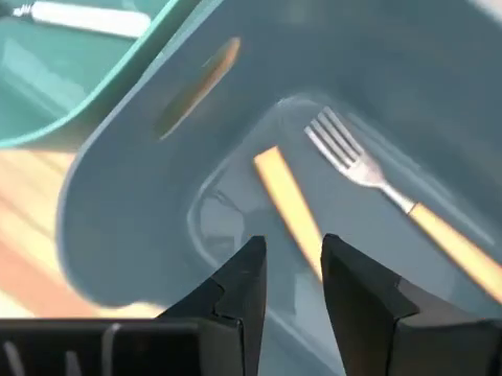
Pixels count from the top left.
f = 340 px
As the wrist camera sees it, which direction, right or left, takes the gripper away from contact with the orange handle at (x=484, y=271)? Left
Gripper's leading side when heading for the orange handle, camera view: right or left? Right
